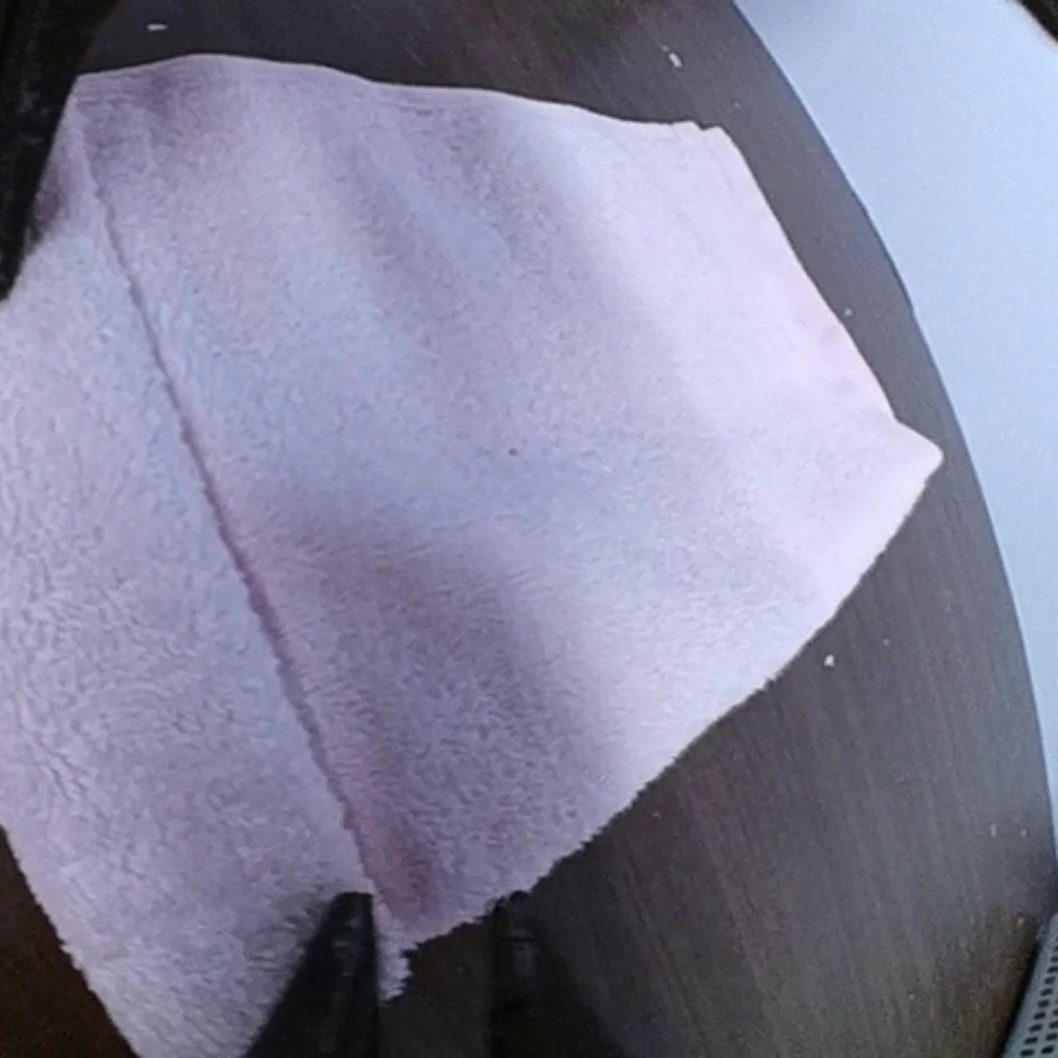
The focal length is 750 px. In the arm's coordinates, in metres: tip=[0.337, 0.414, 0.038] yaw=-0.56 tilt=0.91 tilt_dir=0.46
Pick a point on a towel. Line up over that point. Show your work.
Towel: at (404, 450)
Spot straight below the gripper: (415, 919)
Gap right in the image: about -0.002 m
Gap up in the image: about 0.069 m
Image right, in the arm's axes = (cos(yaw), sin(yaw)) = (cos(-0.56), sin(-0.56)) = (0.847, -0.531)
Image up, in the arm's axes = (-sin(yaw), cos(yaw)) = (0.531, 0.847)
Move = gap right * image right + gap up * image up = -0.002 * (0.847, -0.531) + 0.069 * (0.531, 0.847) = (0.035, 0.060) m
New position = tip + move = (0.337, 0.414) + (0.035, 0.060) = (0.372, 0.474) m
Distance to move = sqrt(0.035^2 + 0.060^2) = 0.069 m
Already lined up (within 0.02 m)? 0.069 >= 0.02, so no
